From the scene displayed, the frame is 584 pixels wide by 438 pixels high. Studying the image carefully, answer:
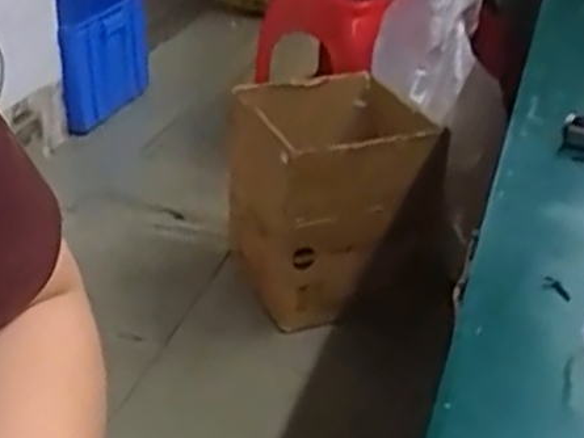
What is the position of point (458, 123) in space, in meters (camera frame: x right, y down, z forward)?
(0.333, -0.190, 1.823)

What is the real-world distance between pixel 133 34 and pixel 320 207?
1.069 meters

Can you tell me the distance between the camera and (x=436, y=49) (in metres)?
1.736

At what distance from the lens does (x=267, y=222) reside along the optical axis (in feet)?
5.172

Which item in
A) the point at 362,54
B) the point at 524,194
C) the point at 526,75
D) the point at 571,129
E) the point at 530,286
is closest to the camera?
the point at 530,286

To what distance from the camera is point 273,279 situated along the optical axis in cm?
160.1

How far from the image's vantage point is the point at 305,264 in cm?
152.3

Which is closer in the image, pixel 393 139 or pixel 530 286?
pixel 530 286

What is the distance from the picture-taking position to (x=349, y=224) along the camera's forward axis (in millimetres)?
1612

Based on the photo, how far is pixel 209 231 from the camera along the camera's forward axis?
184.1 centimetres

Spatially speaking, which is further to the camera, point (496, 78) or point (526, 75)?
point (496, 78)

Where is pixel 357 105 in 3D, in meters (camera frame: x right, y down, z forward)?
(0.120, -0.208, 1.671)

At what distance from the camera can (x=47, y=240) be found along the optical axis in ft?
1.096

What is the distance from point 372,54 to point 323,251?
463mm

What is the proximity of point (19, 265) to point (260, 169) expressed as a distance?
1.264 m

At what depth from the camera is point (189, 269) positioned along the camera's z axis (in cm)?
184.3

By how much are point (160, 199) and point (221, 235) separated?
238 mm

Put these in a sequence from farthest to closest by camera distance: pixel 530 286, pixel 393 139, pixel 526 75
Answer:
pixel 393 139 > pixel 526 75 > pixel 530 286

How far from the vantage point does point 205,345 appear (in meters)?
1.728

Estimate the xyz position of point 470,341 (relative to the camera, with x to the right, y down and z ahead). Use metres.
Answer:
(0.092, 0.063, 0.470)

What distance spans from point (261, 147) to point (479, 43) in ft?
1.711

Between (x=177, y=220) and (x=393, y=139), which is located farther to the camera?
(x=177, y=220)

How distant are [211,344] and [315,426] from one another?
31.0 cm
